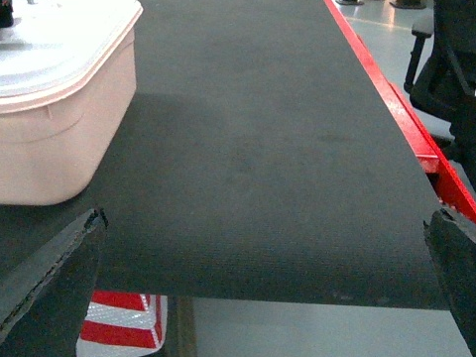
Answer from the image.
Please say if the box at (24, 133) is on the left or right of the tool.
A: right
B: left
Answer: B
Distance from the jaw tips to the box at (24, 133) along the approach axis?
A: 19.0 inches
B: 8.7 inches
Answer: B
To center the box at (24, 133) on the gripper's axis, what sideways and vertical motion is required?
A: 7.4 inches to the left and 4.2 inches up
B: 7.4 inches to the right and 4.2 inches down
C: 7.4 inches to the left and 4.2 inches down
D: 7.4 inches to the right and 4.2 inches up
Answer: C
